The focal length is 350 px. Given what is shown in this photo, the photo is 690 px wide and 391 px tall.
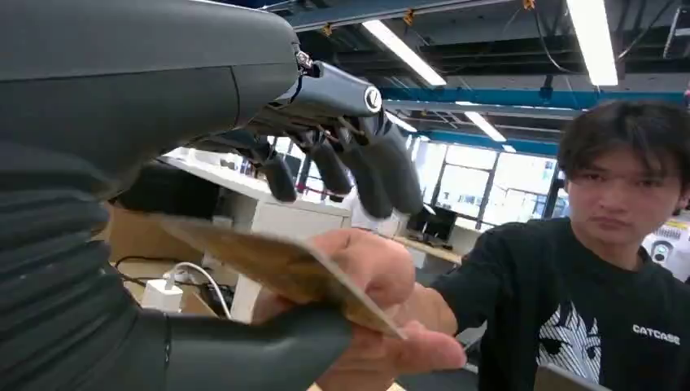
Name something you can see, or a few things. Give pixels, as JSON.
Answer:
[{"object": "card", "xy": [277, 261]}]

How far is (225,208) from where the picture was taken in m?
0.90

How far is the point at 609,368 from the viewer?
1.846ft

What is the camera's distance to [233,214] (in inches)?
35.96
